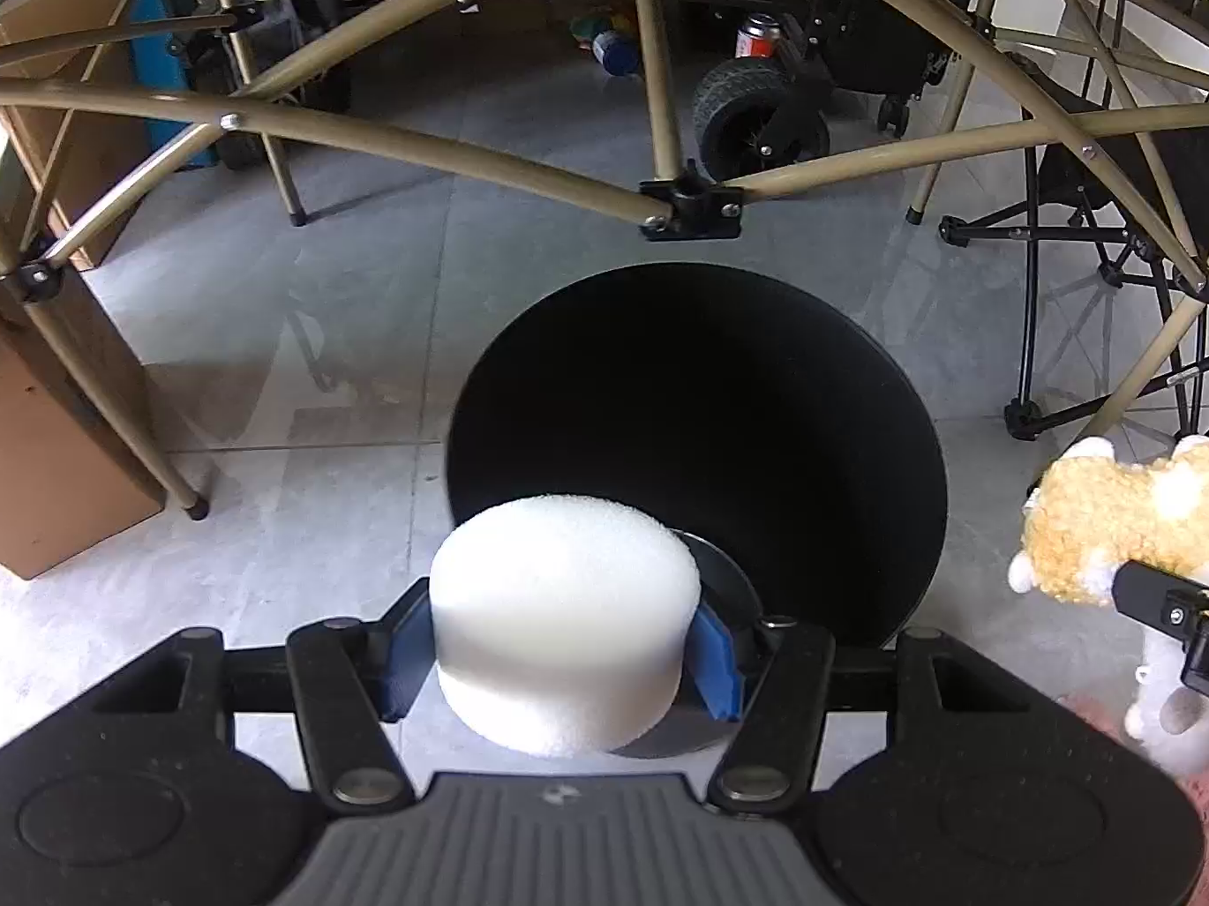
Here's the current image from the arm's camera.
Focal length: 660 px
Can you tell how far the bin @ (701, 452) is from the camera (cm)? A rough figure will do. roughly 42cm
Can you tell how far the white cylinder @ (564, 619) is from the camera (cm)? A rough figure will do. roughly 12cm
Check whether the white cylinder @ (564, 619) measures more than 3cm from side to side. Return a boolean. true
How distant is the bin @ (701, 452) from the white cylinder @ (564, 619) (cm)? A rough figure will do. roughly 32cm
